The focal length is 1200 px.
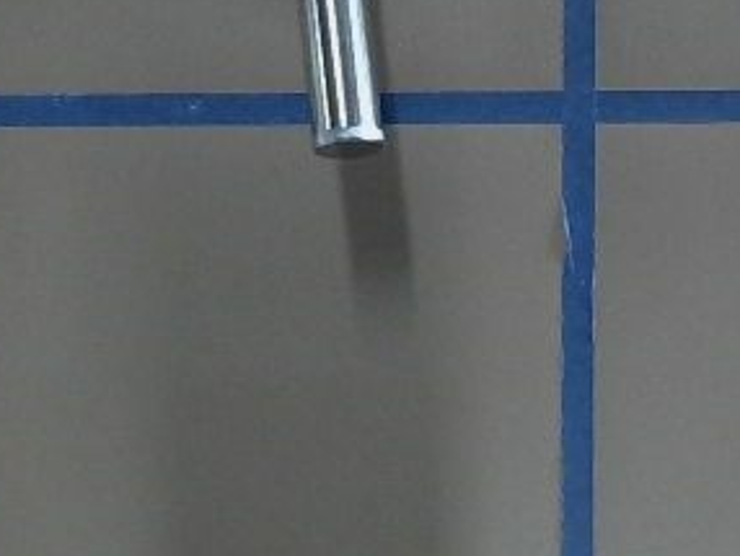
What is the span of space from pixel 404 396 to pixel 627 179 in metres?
0.094

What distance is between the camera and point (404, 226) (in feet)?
1.201

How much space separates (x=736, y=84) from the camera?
348mm

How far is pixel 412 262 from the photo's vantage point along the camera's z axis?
14.40 inches

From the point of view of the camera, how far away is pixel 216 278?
37.7cm

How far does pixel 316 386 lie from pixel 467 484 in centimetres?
5.4

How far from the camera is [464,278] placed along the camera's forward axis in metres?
0.363

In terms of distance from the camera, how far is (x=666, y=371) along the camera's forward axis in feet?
1.153

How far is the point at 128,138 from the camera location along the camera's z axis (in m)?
0.382

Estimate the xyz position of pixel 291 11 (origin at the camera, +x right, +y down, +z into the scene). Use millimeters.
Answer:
(-24, -82, 373)

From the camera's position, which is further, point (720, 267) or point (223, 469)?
point (223, 469)

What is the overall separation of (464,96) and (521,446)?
0.107 m

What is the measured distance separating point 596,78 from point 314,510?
0.512 ft

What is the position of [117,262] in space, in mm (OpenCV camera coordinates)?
(-76, -5, 382)

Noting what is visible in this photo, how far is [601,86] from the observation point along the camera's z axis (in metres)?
0.355

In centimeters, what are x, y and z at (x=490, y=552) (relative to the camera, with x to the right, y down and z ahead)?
(3.6, 8.2, 36.1)

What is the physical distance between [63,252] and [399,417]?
0.116 metres

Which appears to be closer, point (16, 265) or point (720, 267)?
point (720, 267)

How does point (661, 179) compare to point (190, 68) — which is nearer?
point (661, 179)

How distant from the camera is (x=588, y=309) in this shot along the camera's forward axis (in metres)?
0.356

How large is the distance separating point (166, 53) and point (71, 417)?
4.55 inches
